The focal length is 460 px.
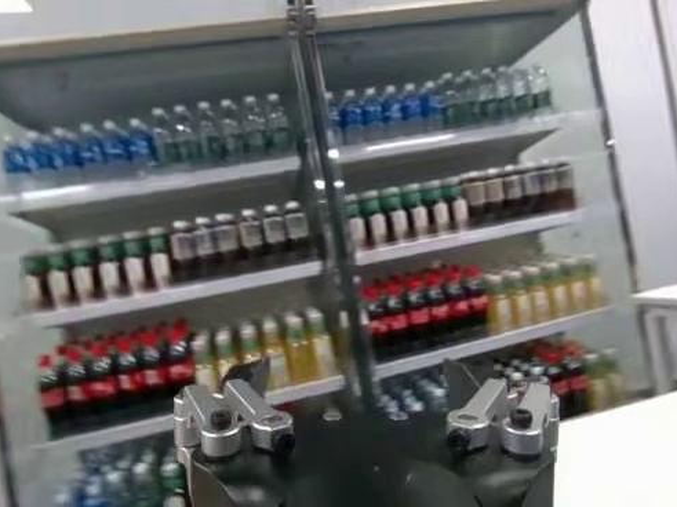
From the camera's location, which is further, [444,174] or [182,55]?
[444,174]

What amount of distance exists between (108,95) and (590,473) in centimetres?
161.1

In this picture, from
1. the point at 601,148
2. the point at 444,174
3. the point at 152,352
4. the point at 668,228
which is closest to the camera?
the point at 152,352

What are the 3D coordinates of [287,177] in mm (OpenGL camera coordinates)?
(-174, 258, -1543)

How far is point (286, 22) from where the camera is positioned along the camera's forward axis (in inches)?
51.25

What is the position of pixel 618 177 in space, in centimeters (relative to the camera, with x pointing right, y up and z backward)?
(92.8, 25.3, -152.3)

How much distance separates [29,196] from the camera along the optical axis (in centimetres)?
130.6

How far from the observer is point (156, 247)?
1.348m

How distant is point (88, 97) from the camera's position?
4.787 ft

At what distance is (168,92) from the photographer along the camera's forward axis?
60.07 inches

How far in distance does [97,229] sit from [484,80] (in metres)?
1.458

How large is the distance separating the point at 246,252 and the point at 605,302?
1254mm

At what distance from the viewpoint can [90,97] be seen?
1461 mm

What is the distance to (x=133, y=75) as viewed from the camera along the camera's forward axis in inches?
55.02

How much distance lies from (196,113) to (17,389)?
0.950 metres

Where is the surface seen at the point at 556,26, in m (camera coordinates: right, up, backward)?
(0.769, 0.800, -1.625)

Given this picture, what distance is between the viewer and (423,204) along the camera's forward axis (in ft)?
5.019

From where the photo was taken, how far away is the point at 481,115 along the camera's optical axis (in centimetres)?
159.9

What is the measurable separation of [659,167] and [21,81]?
9.151ft

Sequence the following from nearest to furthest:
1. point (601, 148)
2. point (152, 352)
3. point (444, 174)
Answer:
1. point (152, 352)
2. point (601, 148)
3. point (444, 174)

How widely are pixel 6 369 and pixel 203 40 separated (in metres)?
1.063

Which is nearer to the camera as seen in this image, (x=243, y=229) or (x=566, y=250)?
(x=243, y=229)
